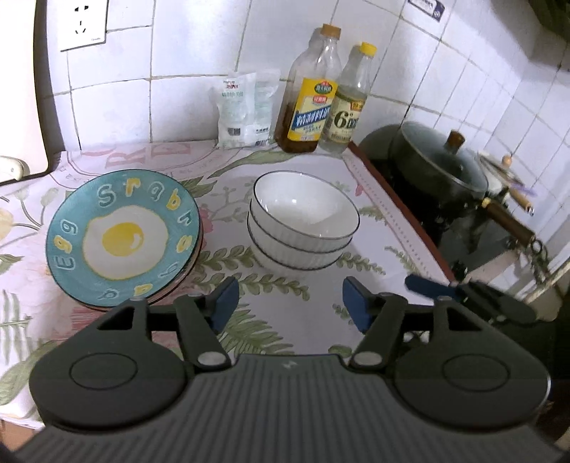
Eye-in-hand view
From where the picture was taken, the spot at (301, 139) is about 49.3 centimetres away.
From where the picture was taken, the floral cloth near (321, 313) is about 30.1 centimetres away.
From where the picture was taken, the spot at (361, 440) is about 3.5 centimetres away.
From where the picture was taken, the spot at (289, 50) is about 40.3 centimetres away.
From where the picture was taken, the bag near (246, 107) is about 42.4 centimetres away.
From where the picture was taken, the spot at (256, 150) is about 48.5 centimetres away.
The distance between the lens and the spot at (452, 398) is 4.0 centimetres.
The z-distance from the camera to the spot at (215, 61) is 37.6 centimetres.
